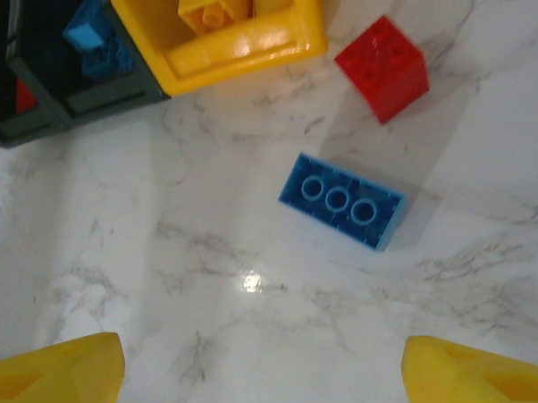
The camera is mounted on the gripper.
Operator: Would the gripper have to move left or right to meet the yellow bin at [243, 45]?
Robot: With respect to the fingers, the yellow bin at [243, 45] is located on the left.
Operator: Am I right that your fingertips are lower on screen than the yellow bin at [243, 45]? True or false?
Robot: True.
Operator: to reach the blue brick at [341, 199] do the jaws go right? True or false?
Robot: true
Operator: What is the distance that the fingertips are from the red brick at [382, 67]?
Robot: From the end effector fingertips to the red brick at [382, 67] it is 14.4cm.
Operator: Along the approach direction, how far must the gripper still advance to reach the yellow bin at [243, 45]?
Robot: For the fingertips to be even with the yellow bin at [243, 45], the arm must advance 16.5cm.
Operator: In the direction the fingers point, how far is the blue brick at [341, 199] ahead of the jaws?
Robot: The fingertips would draw level with the blue brick at [341, 199] after a forward move of 11.1cm.
